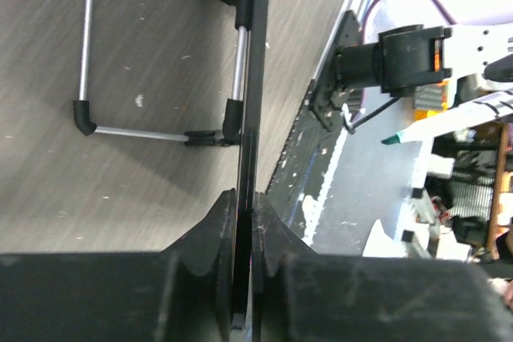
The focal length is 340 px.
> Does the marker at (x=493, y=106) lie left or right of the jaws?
right
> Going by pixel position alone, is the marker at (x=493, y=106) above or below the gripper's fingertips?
above
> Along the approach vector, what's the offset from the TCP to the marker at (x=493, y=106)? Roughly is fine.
2 centimeters
